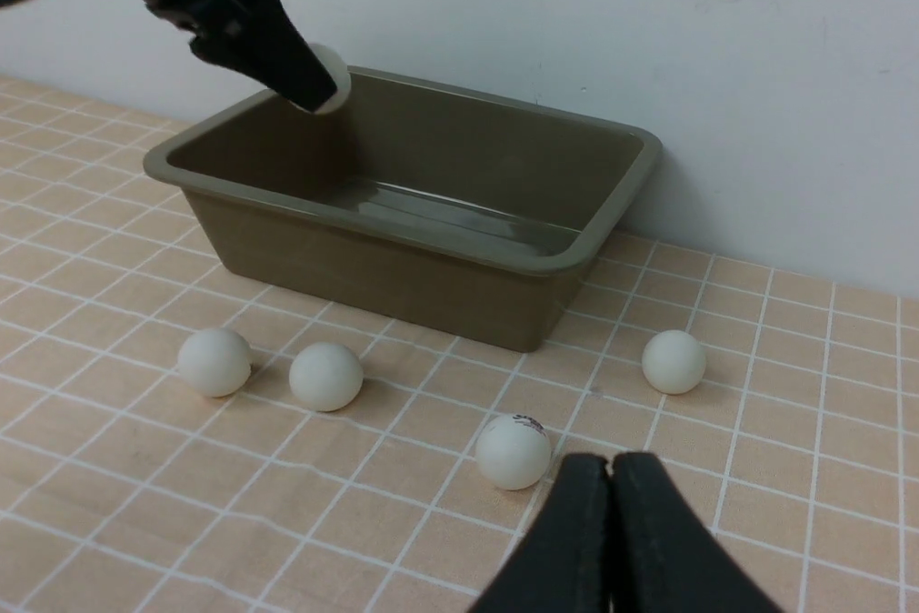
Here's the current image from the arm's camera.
Would you mind estimating how wide the white table tennis ball seen at (x=672, y=355) is, in millimetres?
Answer: 39
